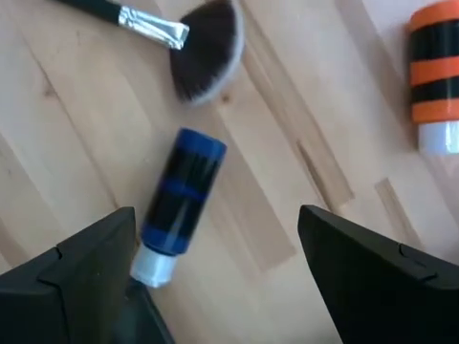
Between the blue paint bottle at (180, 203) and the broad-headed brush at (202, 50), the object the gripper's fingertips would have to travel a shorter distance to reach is the blue paint bottle.
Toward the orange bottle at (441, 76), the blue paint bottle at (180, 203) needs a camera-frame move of 170 mm to the right, 81 mm up and 12 mm forward.
